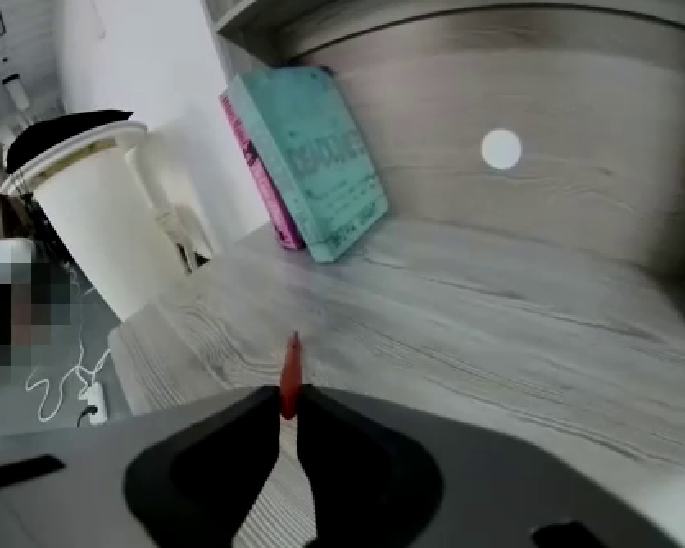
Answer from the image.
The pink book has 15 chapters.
Prompt: From where the camera sits, does the spot at <333, 181> lie nearer than the spot at <210, 120>?
Response: yes

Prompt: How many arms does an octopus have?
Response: An octopus has eight arms.

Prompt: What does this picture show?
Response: A black gripper holds a small red pointed object over a pale wood-grain surface, with a teal book and a pink book leaning at the back and a white container off to the left.

Prompt: Report the depth value at the spot at <263, 268>. Answer in m.
Response: 0.347m

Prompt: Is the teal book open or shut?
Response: Shut

Prompt: Is the camera closer to the spot at <461, 343> than to the books seen at <315, 169>?
Response: yes

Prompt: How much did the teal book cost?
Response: The photo doesn't show what the teal book cost, so I can't tell.

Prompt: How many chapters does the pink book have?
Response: The pink book has 15 chapters.

